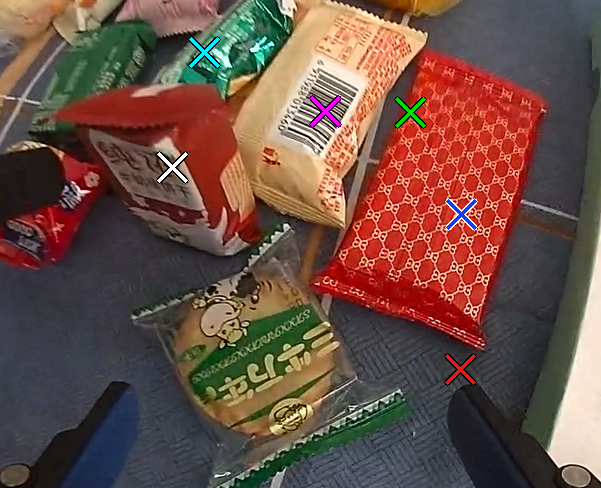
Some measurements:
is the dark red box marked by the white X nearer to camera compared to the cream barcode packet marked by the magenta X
yes
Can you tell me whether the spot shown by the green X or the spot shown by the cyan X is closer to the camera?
That's the spot shown by the cyan X.
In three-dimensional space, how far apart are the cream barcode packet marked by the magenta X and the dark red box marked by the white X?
About 2.3 inches, straight-line.
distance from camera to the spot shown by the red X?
The camera is 5.3 inches from the spot shown by the red X.
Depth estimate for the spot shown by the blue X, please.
Maybe 5.7 inches.
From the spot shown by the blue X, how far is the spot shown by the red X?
Approximately 2.1 inches.
